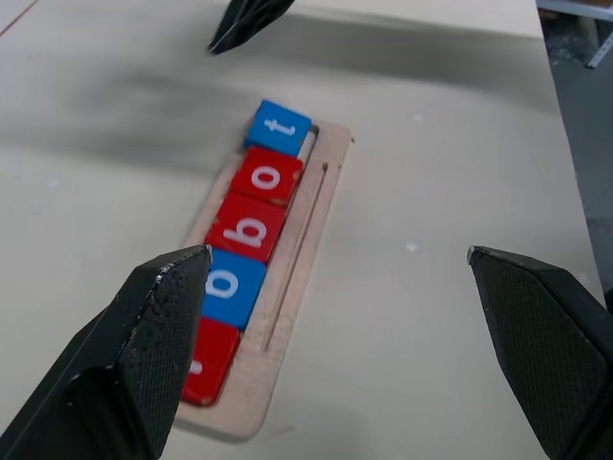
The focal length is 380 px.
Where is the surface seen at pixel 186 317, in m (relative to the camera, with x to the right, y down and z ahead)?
(-0.026, 0.019, 0.083)

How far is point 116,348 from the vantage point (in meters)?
0.06

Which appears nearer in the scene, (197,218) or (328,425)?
(328,425)

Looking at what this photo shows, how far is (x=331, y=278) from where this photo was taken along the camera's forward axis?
0.18m

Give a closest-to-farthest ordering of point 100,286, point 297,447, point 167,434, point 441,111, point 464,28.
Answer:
point 167,434, point 297,447, point 100,286, point 441,111, point 464,28

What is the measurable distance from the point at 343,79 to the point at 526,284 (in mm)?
205

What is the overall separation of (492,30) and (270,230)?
251mm

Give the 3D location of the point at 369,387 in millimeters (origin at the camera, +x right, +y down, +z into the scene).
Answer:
(26, 64, 153)

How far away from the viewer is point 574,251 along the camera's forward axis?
0.19 meters

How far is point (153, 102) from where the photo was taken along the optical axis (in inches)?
8.71

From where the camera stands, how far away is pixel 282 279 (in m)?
0.17

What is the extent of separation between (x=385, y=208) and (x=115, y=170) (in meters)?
0.14

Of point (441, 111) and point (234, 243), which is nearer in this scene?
point (234, 243)

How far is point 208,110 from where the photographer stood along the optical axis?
0.730ft

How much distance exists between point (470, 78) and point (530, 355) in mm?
237

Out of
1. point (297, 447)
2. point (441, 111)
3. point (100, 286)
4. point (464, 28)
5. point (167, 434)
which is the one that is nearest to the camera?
point (167, 434)

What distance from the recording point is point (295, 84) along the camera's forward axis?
240mm

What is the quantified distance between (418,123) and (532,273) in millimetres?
177

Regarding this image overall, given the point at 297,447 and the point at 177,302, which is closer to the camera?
the point at 177,302

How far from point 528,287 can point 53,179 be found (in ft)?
0.69

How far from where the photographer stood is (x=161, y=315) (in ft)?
0.23

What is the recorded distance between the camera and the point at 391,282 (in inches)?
7.03

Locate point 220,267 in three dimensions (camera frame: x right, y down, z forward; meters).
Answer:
(-0.038, 0.016, 0.168)
